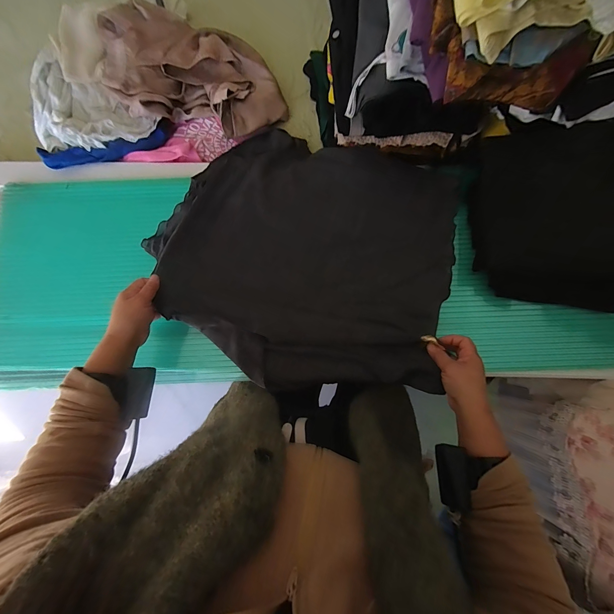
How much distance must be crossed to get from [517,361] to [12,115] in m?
1.235

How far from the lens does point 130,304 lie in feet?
1.406

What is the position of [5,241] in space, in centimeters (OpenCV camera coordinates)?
(-57.8, -12.6, 53.8)

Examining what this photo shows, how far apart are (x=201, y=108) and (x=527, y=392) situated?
3.149ft

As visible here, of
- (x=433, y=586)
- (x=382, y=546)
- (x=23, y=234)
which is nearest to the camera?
(x=433, y=586)

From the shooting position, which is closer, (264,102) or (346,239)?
(346,239)

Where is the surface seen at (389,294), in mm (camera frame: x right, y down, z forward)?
(152, -24, 516)

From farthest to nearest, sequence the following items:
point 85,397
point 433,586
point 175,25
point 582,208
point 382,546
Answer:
1. point 175,25
2. point 582,208
3. point 85,397
4. point 382,546
5. point 433,586

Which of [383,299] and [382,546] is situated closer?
[382,546]

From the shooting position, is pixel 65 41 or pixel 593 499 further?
pixel 65 41

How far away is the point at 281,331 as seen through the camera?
0.494 meters

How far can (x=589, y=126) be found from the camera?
452 millimetres

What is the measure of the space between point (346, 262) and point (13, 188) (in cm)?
68.8

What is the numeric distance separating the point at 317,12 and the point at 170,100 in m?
0.461

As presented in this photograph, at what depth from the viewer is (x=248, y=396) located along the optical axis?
485 millimetres

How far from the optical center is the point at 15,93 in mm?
692

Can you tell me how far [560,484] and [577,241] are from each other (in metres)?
0.442

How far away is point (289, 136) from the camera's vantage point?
625 millimetres

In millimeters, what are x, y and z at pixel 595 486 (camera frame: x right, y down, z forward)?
(482, 300, 469)

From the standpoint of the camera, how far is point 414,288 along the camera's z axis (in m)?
0.508

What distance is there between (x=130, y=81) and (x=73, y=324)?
1.646ft

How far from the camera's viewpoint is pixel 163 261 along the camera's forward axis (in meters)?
0.498

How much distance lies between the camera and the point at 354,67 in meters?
0.464
